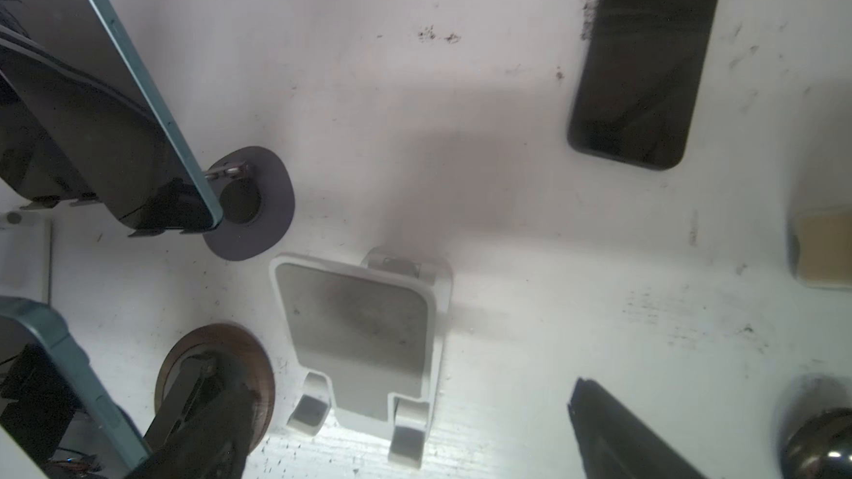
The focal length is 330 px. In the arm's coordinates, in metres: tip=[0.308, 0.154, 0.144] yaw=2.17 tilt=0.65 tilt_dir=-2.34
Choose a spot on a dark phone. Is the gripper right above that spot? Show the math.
Dark phone: at (656, 9)
Spot straight below the gripper: (430, 365)
Error right in the image ≈ 0.148 m
Error up in the image ≈ 0.202 m
Image right, in the arm's axes = (cos(yaw), sin(yaw)) = (cos(2.17), sin(2.17)) = (-0.564, 0.826)
Image up, in the arm's axes = (-sin(yaw), cos(yaw)) = (-0.826, -0.564)
Move = error right × image right + error up × image up = 0.148 × (-0.564, 0.826) + 0.202 × (-0.826, -0.564) = (-0.250, 0.008) m
New position = tip + move = (0.308, 0.154) + (-0.250, 0.008) = (0.058, 0.162) m
Distance to move = √((-0.250)² + 0.008²) = 0.250 m
Lined up (within 0.02 m)? 0.250 ≥ 0.02, so no
